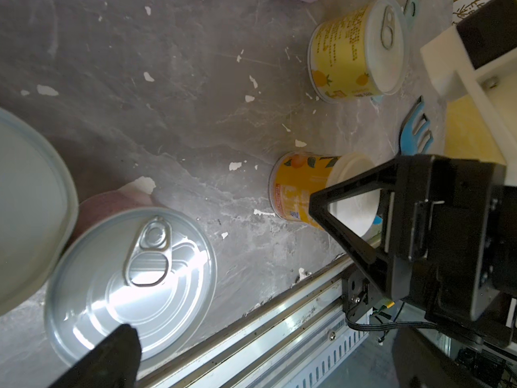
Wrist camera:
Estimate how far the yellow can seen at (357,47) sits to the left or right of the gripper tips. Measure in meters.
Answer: Centering the tool tip on the yellow can seen at (357,47) calls for a sideways translation of 0.079 meters right.
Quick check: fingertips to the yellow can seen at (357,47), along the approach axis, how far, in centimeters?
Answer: Moving straight along its axis, the tool tip reaches the level of the yellow can seen at (357,47) after 18.5 centimeters.
